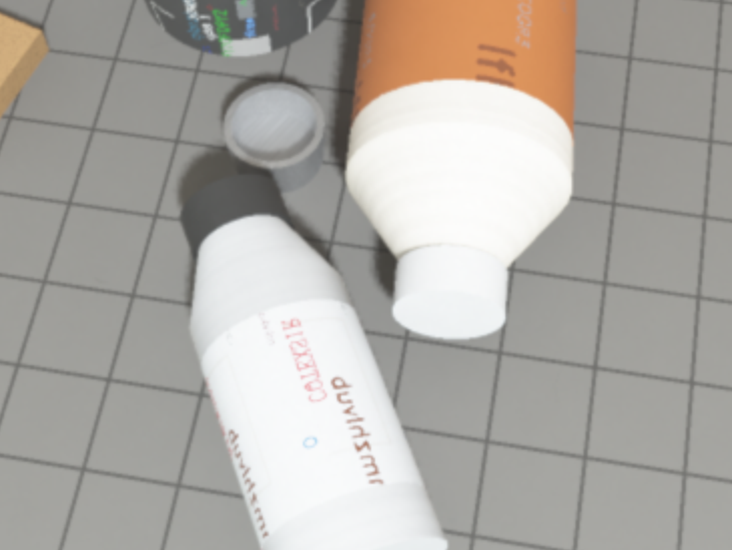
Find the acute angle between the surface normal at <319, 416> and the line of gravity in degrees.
4
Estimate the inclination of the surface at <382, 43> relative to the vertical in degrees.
40
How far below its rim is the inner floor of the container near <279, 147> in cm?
1.2
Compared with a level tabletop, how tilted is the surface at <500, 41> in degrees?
15
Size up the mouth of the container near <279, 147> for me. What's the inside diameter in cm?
2.6
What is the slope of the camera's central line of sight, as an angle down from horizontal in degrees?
63
